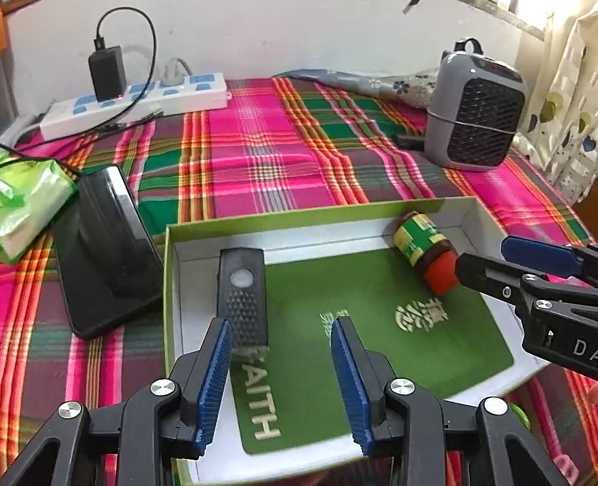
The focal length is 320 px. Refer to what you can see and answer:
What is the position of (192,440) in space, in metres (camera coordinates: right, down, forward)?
(-0.024, 0.047, 0.062)

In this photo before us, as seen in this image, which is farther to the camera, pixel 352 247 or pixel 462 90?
pixel 462 90

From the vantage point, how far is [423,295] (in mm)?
206

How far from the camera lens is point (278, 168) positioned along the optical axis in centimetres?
27.9

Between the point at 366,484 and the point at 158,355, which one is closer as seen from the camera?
the point at 366,484

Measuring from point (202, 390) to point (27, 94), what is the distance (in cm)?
58.9

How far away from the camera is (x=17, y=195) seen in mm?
165

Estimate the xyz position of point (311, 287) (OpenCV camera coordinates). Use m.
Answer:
(0.008, 0.028, 0.201)

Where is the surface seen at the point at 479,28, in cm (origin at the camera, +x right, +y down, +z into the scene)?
(34.9, -40.3, 43.1)

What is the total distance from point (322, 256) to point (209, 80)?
294 millimetres

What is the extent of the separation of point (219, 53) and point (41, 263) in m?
0.389

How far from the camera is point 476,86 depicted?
244mm

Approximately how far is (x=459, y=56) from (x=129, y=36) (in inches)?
17.39

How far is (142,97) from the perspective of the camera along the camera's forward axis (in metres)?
0.326

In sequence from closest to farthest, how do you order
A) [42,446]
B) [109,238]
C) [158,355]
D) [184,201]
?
[42,446] → [158,355] → [109,238] → [184,201]

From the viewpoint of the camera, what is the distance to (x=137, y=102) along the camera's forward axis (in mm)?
319

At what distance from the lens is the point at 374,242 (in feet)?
0.760

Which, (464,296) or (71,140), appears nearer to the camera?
(464,296)

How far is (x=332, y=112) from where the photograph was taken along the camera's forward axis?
0.382 metres

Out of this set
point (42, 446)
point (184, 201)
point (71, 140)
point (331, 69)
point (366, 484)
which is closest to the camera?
point (42, 446)

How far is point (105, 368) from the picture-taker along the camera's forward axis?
0.149m

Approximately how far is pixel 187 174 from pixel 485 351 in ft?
0.893

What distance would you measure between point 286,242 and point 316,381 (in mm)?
93
